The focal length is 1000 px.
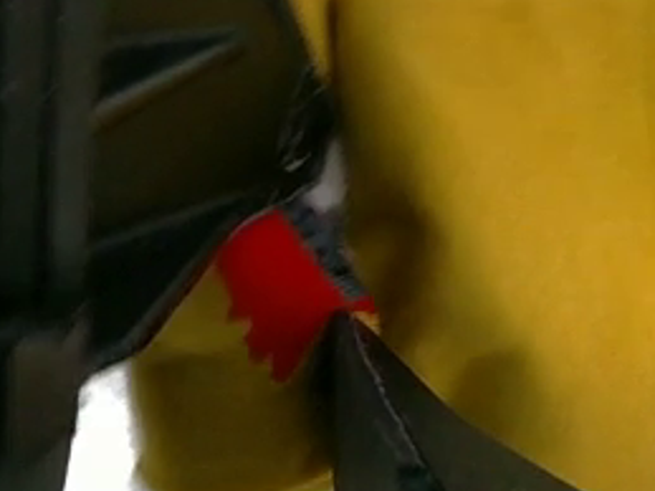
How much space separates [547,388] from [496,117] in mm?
40

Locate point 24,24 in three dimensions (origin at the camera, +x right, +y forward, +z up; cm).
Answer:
(-1.9, 6.2, 1.4)

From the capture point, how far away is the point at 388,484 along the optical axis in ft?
0.299

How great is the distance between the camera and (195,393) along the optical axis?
0.145 metres

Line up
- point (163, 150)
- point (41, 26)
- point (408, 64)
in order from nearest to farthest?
point (41, 26) → point (163, 150) → point (408, 64)

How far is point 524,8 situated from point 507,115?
1.7cm

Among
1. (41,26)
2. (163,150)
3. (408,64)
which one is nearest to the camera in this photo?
(41,26)

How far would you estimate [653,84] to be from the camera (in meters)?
0.153

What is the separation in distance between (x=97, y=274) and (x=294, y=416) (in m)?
0.058

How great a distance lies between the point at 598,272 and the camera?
15.0cm

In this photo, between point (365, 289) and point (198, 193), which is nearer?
point (198, 193)

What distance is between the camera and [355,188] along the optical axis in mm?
156

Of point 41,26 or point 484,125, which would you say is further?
point 484,125

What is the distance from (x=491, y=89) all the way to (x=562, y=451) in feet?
0.178

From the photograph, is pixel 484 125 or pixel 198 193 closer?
pixel 198 193

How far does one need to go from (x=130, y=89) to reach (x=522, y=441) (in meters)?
0.084

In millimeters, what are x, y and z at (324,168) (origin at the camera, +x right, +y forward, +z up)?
(-1, 152, 12)

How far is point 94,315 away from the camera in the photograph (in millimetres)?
91

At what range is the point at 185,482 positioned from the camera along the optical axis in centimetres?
14.8

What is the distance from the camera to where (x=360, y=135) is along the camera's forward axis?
0.154m

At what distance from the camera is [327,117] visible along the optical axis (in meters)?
0.146

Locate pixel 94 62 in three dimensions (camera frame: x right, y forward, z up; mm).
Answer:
(-17, 69, 13)

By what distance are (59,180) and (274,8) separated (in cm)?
5.7
